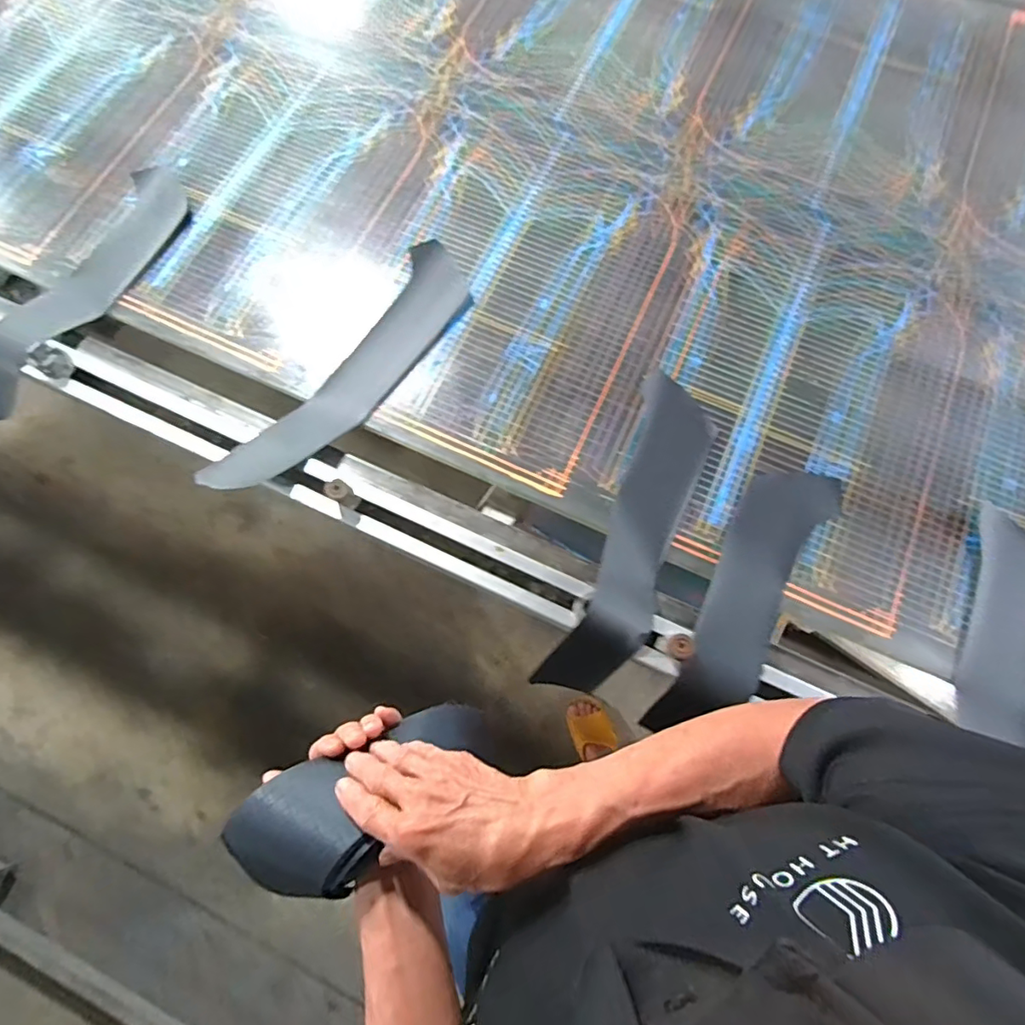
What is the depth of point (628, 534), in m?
0.580
